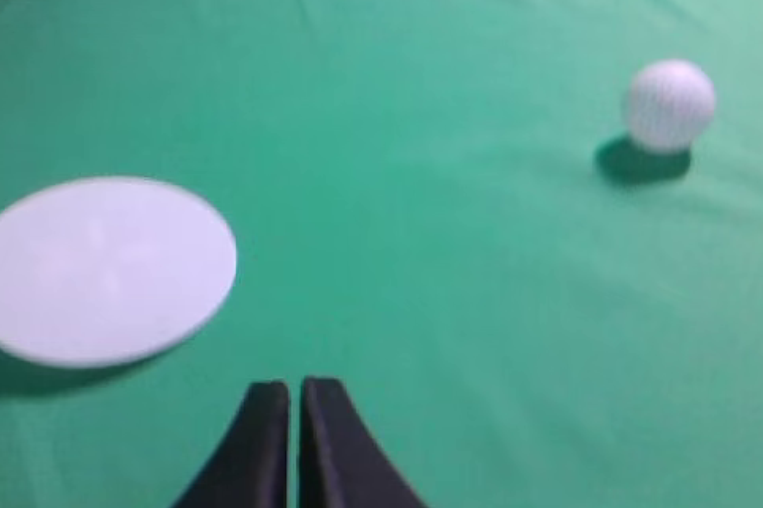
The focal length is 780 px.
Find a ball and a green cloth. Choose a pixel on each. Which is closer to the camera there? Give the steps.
Ball: pixel (671, 95), depth ≈ 34.5 cm
Green cloth: pixel (553, 331), depth ≈ 29.5 cm
Depths: 29.5 < 34.5
Closer: green cloth
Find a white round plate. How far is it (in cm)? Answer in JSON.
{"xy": [102, 269], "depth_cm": 34.3}
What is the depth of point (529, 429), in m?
0.264
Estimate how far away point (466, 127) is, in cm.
41.0
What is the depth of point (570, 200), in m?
0.354
